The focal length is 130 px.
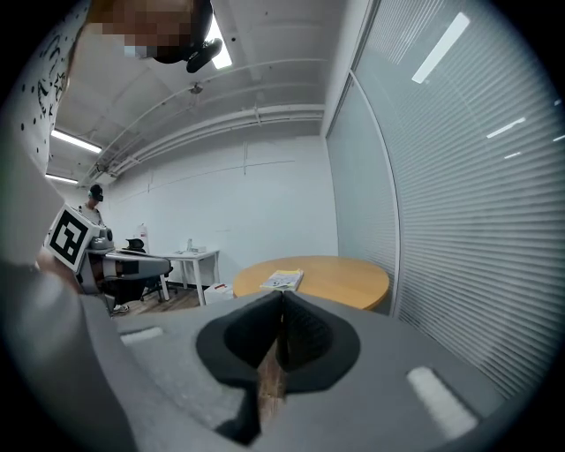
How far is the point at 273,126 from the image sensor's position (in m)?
2.310

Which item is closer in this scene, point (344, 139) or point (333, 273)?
point (333, 273)

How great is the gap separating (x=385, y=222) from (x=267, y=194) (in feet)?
5.876

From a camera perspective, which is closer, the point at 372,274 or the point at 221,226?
the point at 372,274

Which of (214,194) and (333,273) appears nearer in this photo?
(333,273)

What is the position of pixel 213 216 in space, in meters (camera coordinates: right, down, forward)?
(-1.278, -0.155, 2.258)

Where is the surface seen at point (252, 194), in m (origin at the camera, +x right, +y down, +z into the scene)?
(-0.527, -0.530, 2.237)

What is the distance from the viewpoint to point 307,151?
222.8 centimetres

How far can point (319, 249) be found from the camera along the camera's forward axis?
2.104m

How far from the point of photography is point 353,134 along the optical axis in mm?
1095

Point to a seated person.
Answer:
[93, 197]

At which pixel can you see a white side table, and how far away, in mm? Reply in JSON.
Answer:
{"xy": [192, 259], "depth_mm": 1619}

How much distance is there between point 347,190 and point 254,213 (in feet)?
4.829

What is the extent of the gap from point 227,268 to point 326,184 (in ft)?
7.416

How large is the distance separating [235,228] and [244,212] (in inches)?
12.42

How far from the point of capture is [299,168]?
7.270 feet

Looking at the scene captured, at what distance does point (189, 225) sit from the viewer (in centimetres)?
228.0

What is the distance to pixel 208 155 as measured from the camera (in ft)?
7.674

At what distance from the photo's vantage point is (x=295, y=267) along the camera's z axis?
101.2 cm
